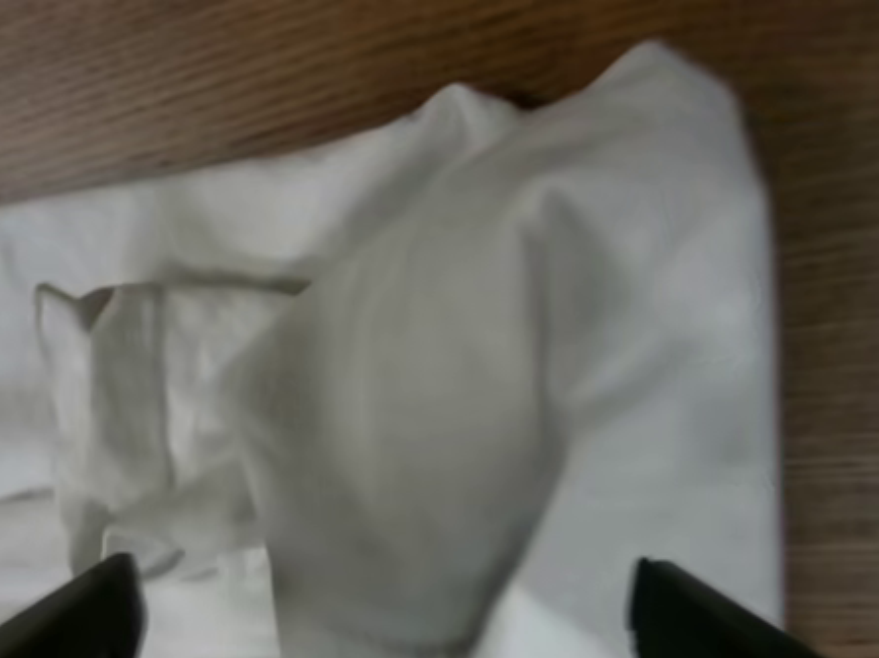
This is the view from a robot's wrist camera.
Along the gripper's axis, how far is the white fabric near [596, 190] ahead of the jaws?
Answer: 6.3 cm
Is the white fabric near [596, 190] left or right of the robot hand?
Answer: Right
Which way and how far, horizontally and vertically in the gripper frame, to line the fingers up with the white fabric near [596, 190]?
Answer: Right 4.1 cm / up 4.7 cm
